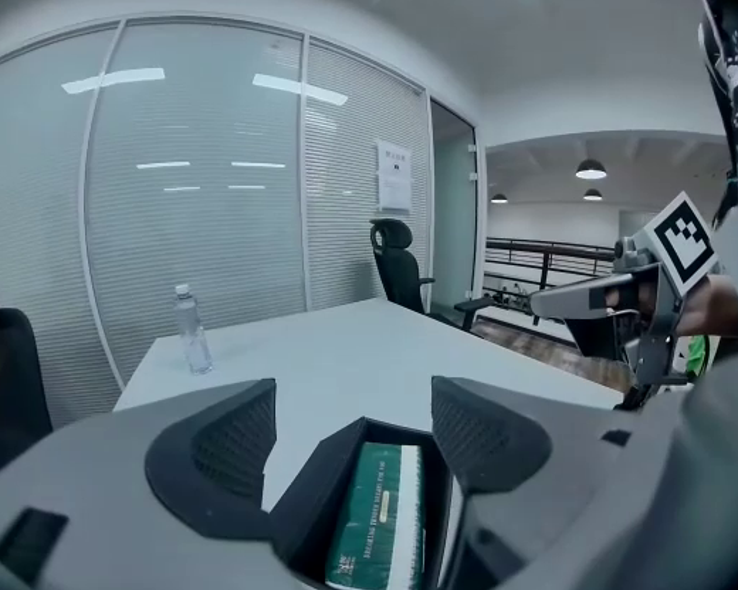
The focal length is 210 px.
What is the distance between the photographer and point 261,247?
973 mm

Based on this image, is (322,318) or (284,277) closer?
(322,318)

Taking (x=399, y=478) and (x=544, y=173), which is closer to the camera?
(x=399, y=478)

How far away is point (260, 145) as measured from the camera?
83.5 centimetres

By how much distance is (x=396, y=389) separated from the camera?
1.494 ft

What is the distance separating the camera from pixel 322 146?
3.364 feet

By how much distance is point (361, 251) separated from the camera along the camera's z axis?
1.339 metres

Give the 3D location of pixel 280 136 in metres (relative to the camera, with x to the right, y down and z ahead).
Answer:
(-0.447, -0.811, 0.878)

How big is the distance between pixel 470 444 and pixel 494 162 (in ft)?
11.080

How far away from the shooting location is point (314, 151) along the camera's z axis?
1005mm

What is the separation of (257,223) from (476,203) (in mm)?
2267

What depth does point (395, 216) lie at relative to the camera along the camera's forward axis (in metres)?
1.448

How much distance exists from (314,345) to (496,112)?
10.200ft

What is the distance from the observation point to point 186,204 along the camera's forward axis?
28.15 inches

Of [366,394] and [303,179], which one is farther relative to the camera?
[303,179]

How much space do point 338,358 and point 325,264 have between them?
0.744 m

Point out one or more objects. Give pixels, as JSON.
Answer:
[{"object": "tissue pack", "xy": [379, 521]}, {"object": "holder", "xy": [315, 485]}, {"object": "clear water bottle", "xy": [195, 329]}]

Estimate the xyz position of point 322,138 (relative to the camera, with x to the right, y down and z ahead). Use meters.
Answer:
(-0.251, -0.885, 1.012)
